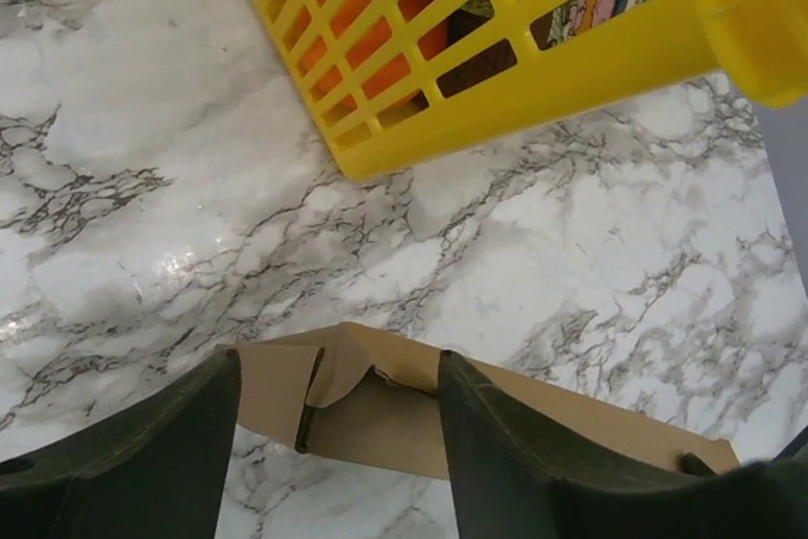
**How far does the yellow basket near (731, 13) sit to either side of the jaws (mm)? Digits only. Positive means right.**
79

**Along the approach axis only, how far from the fingertips to the yellow basket (mm)? Digits only.**
29

**fingertips—the paper box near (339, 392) distance (mm)? Digits only.**
11

